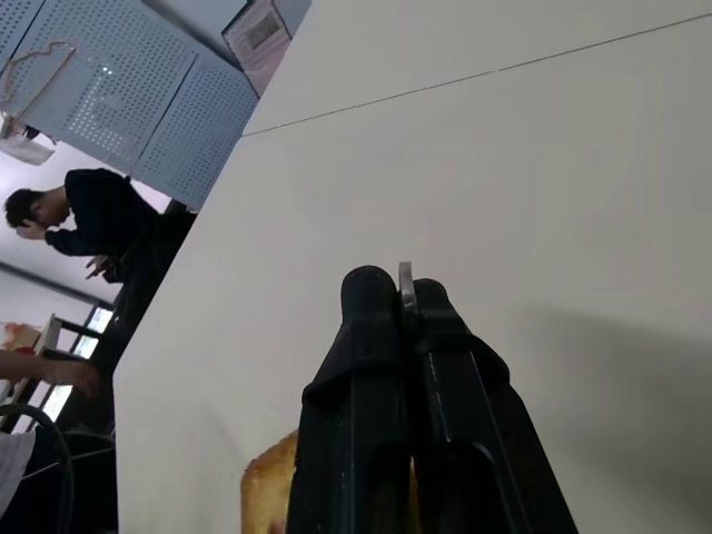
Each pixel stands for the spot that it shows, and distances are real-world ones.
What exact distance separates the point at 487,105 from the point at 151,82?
1325 millimetres

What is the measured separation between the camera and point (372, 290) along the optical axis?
0.09 m

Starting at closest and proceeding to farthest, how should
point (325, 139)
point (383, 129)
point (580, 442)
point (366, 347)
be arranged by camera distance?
1. point (366, 347)
2. point (580, 442)
3. point (383, 129)
4. point (325, 139)

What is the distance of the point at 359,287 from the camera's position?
3.49 inches

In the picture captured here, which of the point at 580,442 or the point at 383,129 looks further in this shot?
the point at 383,129

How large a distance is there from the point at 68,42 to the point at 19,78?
0.16 m

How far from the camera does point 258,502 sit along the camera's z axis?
192 millimetres

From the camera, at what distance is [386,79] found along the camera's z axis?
13.13 inches

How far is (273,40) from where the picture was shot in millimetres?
936

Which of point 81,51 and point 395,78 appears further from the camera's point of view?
point 81,51

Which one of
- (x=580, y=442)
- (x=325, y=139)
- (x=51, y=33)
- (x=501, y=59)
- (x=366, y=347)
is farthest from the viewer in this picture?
(x=51, y=33)

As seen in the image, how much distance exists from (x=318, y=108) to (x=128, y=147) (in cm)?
109.0

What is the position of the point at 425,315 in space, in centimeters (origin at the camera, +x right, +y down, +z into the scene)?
(1.3, 0.9, 7.7)

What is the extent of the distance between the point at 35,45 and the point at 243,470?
4.455ft

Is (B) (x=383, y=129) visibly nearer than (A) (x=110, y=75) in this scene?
Yes

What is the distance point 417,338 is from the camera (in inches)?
2.96

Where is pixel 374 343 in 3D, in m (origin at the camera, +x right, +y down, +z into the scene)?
(0.004, 0.012, 0.070)

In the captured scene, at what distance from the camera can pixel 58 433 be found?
256 mm

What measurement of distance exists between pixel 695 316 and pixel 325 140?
308 mm

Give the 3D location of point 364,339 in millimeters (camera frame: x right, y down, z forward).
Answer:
(2, 12, 71)

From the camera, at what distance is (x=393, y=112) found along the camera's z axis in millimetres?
300

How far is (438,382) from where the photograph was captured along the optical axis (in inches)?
2.47

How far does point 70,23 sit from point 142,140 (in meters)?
0.33
